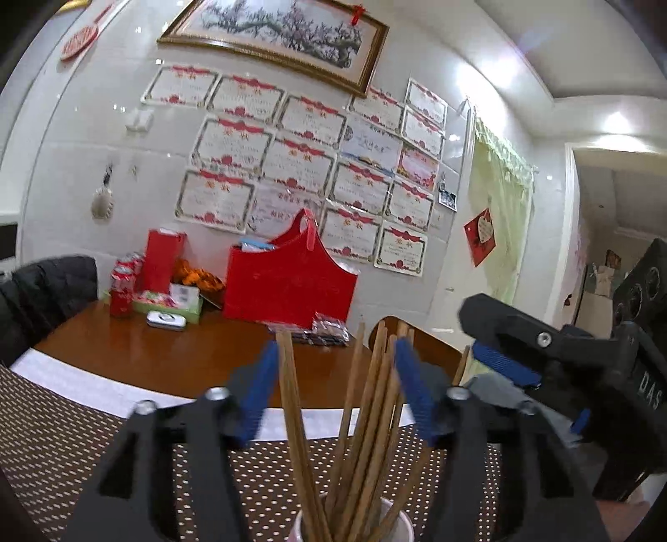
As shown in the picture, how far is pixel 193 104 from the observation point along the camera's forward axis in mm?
668

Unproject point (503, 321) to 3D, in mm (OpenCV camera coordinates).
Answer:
(61, 16, 79)

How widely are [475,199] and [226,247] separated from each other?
145.9cm

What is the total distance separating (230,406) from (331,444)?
315mm

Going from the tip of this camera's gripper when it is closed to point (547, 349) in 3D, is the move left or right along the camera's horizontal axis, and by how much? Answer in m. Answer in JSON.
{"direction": "right", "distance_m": 0.072}

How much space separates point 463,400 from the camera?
0.237 feet

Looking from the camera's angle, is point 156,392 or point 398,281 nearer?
point 156,392

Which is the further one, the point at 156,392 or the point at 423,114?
the point at 423,114

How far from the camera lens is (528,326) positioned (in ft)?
0.228

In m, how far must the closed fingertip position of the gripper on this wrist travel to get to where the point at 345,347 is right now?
0.637

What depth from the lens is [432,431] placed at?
0.065 m

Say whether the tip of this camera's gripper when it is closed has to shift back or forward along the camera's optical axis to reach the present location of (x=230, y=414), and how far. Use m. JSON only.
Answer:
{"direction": "back", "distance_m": 0.061}

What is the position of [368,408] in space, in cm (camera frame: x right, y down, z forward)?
(2.2, 8.5, 15.3)

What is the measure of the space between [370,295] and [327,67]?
40.59 inches

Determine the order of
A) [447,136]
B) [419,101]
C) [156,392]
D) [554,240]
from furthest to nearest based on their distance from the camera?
[554,240] > [447,136] > [419,101] > [156,392]

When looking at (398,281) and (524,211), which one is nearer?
(398,281)

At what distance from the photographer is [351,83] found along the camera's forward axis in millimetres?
858

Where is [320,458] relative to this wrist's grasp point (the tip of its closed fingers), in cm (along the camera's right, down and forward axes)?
(-2.0, 20.4, 15.1)

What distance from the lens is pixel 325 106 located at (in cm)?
86.7

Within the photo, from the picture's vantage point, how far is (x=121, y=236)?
0.667 metres

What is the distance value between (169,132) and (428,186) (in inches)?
45.46

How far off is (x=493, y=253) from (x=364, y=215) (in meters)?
1.204

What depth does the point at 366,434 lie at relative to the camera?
0.143 m

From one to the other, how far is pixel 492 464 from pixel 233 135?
114.7 centimetres

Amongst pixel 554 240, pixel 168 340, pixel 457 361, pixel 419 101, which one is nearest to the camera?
pixel 168 340

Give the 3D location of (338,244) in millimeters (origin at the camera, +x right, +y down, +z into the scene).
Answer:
(10, -140, 1015)

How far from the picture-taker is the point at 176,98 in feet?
2.074
